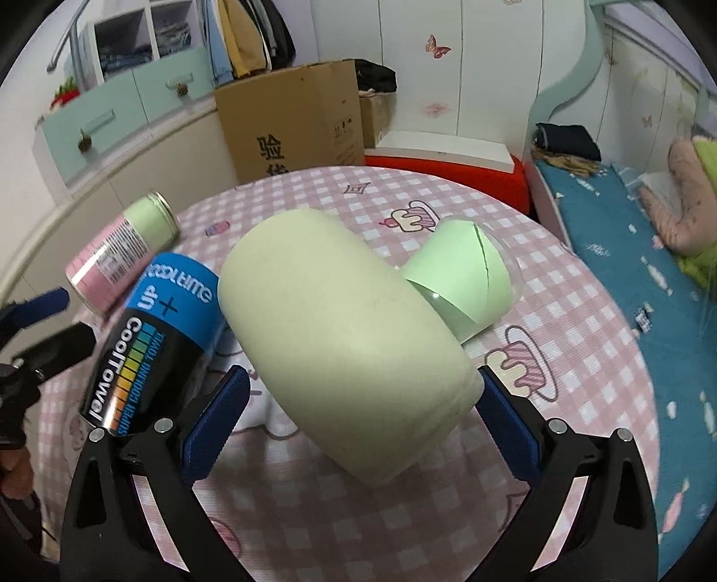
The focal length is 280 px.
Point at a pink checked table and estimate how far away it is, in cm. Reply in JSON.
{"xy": [560, 314], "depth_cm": 15.5}
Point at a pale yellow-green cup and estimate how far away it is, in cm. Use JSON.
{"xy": [345, 345], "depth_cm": 8.0}
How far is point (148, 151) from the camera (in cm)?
60.1
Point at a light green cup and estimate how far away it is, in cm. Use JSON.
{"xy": [462, 278], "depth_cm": 11.7}
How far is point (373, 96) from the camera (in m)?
0.990
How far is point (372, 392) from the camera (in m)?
0.075
